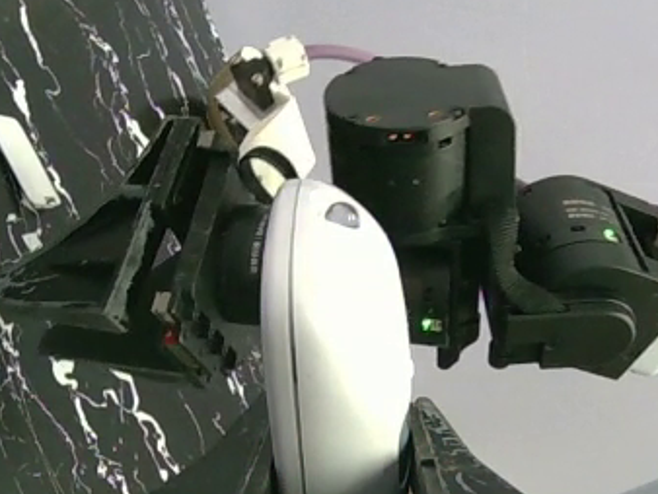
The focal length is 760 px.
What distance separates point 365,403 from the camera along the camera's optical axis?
3.86 inches

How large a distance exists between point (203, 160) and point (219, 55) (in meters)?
0.537

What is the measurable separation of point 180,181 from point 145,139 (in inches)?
11.71

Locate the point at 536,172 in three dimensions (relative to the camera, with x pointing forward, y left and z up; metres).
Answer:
(0.833, -0.227, 0.081)

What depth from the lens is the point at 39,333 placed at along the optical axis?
1.364ft

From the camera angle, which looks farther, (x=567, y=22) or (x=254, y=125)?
(x=567, y=22)

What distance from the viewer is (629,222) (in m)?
0.328

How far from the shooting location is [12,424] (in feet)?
1.218

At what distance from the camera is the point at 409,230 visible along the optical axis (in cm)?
29.2

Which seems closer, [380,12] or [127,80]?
[127,80]

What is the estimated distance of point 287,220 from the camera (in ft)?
0.347

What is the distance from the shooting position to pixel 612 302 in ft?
0.987

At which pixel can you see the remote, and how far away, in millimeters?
(333,364), 96 millimeters

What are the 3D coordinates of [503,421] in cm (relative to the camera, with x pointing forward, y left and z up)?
(84.4, -19.8, -19.8)

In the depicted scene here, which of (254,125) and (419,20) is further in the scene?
(419,20)

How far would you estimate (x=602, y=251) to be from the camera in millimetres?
300

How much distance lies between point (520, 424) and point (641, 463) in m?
0.135

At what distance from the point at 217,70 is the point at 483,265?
577 millimetres
